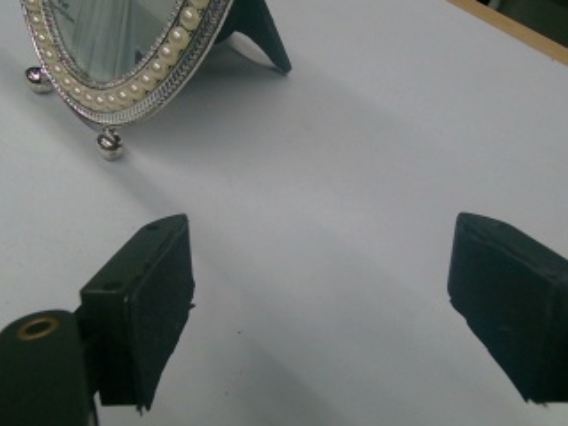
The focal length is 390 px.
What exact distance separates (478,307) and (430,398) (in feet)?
0.254

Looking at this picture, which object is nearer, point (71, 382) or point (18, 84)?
point (71, 382)

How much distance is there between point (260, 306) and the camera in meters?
0.151

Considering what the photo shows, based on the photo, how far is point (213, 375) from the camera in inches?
5.25

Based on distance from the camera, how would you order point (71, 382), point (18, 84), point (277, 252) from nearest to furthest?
point (71, 382), point (277, 252), point (18, 84)

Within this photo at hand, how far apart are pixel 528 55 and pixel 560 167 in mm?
147

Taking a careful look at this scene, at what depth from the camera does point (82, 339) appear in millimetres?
65

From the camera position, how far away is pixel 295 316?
0.152 metres

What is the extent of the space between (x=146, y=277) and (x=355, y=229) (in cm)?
12.8

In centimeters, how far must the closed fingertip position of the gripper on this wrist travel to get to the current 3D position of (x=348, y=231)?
7.3

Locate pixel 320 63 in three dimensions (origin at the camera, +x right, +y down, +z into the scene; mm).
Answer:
(24, -101, 260)

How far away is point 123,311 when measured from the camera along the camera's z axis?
6.4 centimetres

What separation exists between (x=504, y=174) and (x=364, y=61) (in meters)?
0.121

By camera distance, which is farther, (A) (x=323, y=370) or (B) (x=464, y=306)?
(A) (x=323, y=370)

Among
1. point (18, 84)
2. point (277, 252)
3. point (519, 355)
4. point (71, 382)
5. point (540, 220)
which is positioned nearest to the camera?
point (71, 382)

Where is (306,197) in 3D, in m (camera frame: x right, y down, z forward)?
(0.011, -0.007, 0.188)

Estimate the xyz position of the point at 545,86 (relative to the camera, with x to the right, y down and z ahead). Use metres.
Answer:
(0.216, -0.105, 0.315)

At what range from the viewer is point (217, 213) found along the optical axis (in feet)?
0.564

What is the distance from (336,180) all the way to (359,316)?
7.3 cm

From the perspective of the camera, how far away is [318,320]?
153 millimetres

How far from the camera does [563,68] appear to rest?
342 millimetres

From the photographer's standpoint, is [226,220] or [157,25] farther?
[226,220]

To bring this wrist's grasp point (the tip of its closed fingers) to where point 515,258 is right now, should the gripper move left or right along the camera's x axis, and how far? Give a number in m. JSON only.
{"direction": "right", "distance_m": 0.036}

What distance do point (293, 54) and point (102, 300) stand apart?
232mm

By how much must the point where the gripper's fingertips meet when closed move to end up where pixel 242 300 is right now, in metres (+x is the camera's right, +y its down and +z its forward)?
(-0.026, 0.028, 0.039)

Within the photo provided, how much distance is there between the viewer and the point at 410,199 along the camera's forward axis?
20.4cm

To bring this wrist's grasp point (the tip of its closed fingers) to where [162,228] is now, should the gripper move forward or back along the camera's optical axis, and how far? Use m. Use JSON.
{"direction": "back", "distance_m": 0.023}
